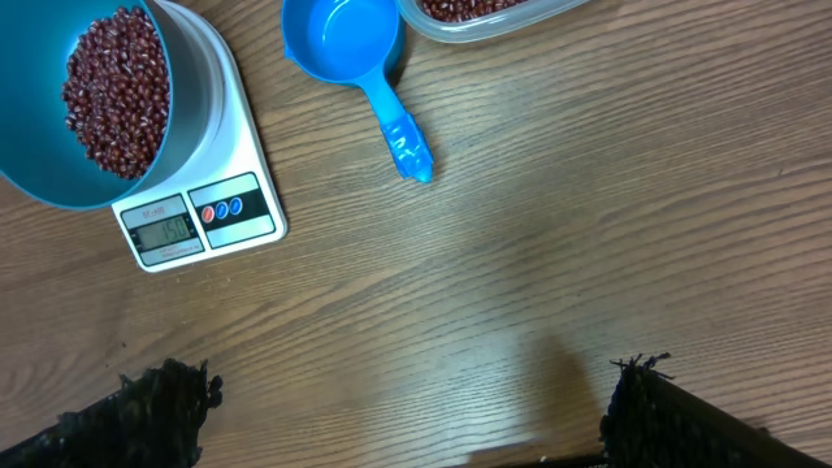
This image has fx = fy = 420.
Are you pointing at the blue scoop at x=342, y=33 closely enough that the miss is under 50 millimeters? no
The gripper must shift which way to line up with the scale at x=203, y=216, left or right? left
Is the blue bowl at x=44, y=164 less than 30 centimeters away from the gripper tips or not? no
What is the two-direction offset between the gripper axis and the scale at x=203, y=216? left by 18.5 centimeters; down by 6.9 centimeters
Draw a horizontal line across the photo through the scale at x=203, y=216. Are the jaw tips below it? yes
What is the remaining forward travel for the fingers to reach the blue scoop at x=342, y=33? 30.3 centimeters
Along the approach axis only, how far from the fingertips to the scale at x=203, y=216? 26.8 centimeters
